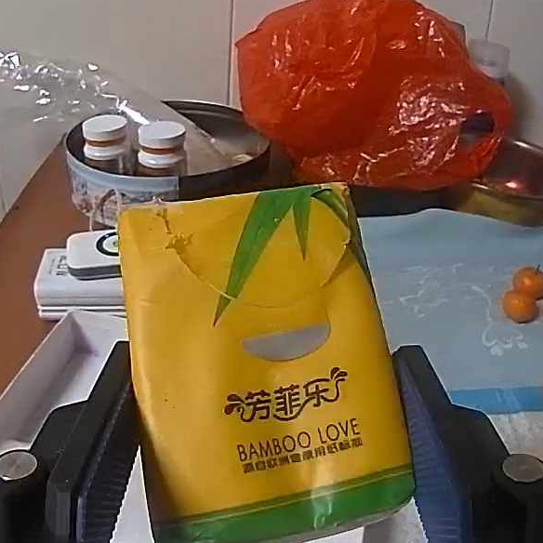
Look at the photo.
Q1. Which is larger in real life: the crumpled orange plastic bag located at column 365, row 99 or the yellow tissue pack?
A: the yellow tissue pack
B: the crumpled orange plastic bag
A1. B

Q2. Seen in the photo, is the crumpled orange plastic bag located at column 365, row 99 positioned left or right of the yellow tissue pack?
A: left
B: right
A2. B

Q3. In the picture, does the path from the yellow tissue pack to the crumpled orange plastic bag located at column 365, row 99 go down or up?
A: up
B: down
A3. A

Q4. With the crumpled orange plastic bag located at column 365, row 99 as the destination, does the yellow tissue pack travel closer to the camera or farther from the camera?
A: closer
B: farther
A4. B

